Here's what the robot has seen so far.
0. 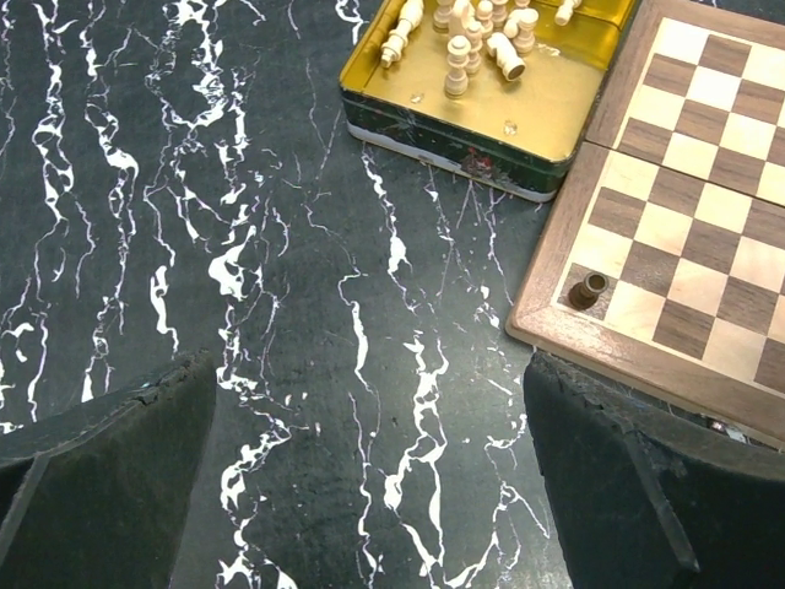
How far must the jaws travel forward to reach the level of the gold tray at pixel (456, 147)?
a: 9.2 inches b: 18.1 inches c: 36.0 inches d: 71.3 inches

a

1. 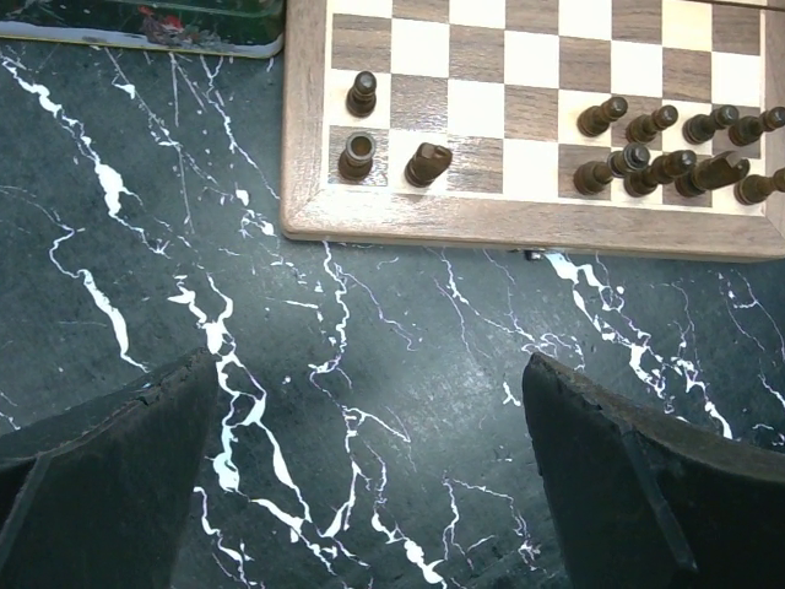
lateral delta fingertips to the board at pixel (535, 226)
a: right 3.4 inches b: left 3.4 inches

a

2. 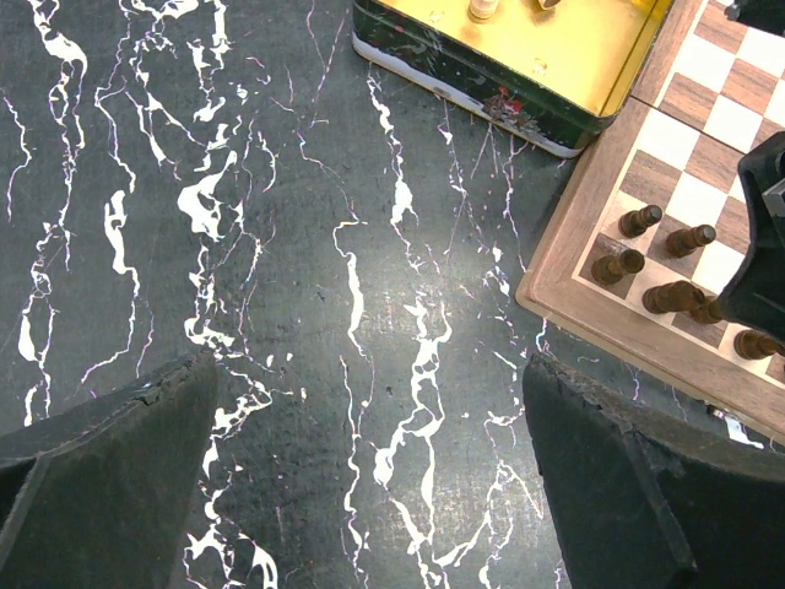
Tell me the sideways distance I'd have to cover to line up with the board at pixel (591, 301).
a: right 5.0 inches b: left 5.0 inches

a

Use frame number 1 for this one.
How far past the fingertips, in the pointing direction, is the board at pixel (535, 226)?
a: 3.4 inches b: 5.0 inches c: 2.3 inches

b

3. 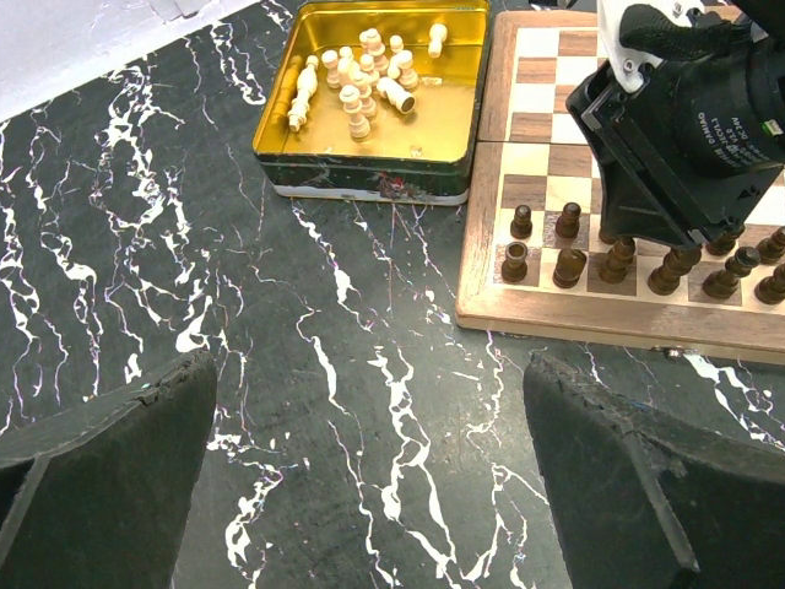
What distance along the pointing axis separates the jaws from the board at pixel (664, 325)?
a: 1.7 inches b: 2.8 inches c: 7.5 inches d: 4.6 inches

d

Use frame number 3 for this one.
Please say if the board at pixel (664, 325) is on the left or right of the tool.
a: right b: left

a

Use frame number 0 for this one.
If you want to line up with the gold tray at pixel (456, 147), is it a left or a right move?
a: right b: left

a

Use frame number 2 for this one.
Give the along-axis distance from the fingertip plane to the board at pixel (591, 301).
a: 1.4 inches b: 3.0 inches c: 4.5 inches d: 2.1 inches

c

